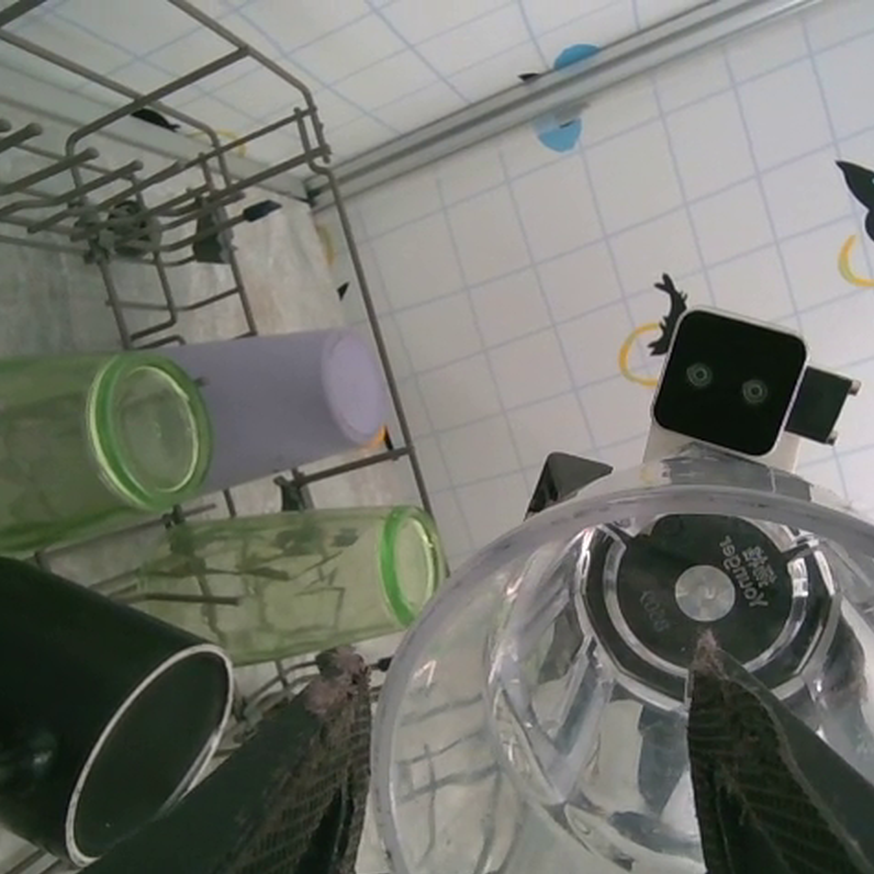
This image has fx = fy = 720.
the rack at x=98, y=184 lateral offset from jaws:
25 cm left.
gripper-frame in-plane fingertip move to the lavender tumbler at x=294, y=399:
11 cm left / 7 cm down.
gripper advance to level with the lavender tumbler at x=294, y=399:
24 cm.
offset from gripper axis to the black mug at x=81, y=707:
14 cm left / 10 cm down.
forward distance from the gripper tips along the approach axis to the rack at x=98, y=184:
37 cm.
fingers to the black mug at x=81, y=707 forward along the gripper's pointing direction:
9 cm.
